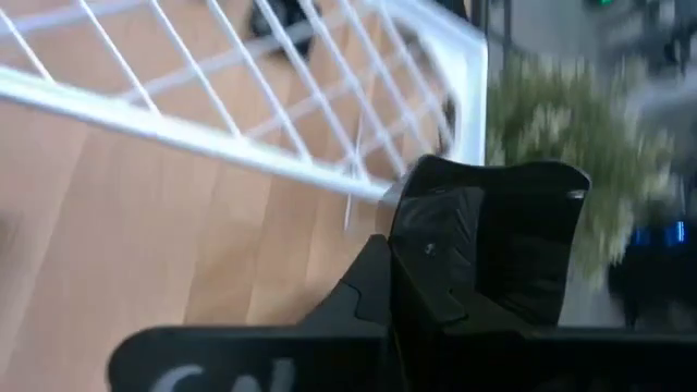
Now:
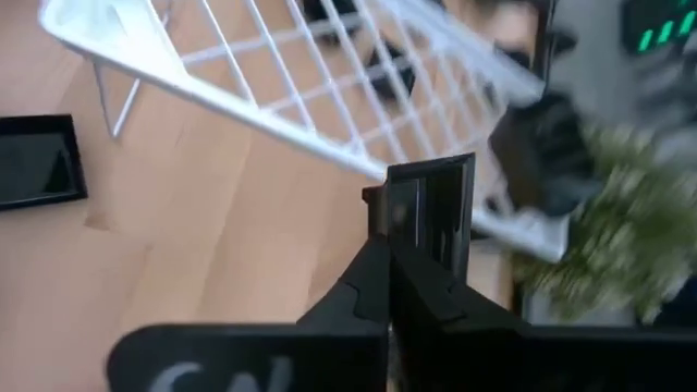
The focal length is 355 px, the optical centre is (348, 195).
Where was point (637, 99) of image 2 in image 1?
[602, 52]
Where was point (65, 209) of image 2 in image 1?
out of view
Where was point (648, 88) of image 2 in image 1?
[612, 40]
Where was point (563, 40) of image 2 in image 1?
out of view
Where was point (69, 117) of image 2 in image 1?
out of view
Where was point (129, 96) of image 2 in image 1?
out of view
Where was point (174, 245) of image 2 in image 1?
out of view
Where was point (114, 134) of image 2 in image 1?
out of view
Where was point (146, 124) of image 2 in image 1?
out of view
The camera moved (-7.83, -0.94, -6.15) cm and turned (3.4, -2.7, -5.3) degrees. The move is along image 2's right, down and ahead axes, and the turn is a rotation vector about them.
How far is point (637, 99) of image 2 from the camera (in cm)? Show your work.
Same point in image 1: (602, 52)
Lens distortion: small
Corrected for the turn = (602, 52) rotated by (-3.4, 2.7, 5.3) degrees = (634, 96)
Shift in x = 634 - 637 = -3 px, too small to triangulate
Estimated depth ≈ 276.6 cm
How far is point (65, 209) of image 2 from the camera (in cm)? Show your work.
Same point in image 1: out of view, so can't triangulate
Estimated depth ≈ 24.8 cm
